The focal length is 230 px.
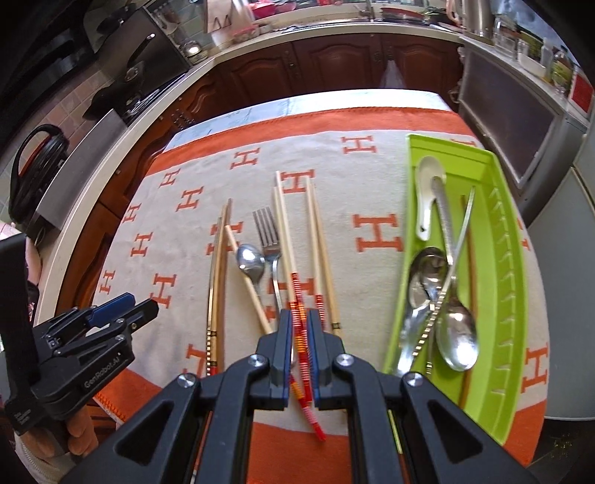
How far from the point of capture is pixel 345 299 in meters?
0.197

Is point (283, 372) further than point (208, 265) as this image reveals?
No

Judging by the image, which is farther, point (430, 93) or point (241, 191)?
point (430, 93)

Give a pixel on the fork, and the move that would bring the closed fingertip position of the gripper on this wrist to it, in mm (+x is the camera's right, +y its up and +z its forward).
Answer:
(269, 242), offset (-33, 52, 113)

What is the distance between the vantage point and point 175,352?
0.212 m

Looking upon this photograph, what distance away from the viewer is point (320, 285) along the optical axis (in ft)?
0.670

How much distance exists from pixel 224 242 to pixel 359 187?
17.2 centimetres

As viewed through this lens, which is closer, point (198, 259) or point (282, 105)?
point (198, 259)

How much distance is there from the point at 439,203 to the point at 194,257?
0.291 m

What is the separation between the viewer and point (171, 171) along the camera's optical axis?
387 millimetres

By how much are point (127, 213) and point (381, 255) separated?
0.475 metres

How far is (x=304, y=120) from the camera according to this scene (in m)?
0.344

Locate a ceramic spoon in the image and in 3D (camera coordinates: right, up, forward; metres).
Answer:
(428, 194), at (0.141, 0.068, 0.211)

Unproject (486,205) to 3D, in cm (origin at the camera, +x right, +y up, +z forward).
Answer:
(22.1, 6.0, 19.3)

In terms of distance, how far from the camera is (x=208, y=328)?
210 mm

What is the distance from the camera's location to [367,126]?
0.989ft

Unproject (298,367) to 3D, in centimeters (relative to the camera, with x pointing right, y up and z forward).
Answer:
(0.0, -9.4, 17.7)

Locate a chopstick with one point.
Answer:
(302, 337)

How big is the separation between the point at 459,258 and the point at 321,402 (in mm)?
182

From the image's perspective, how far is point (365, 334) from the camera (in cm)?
17.9

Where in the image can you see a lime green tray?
(498, 298)
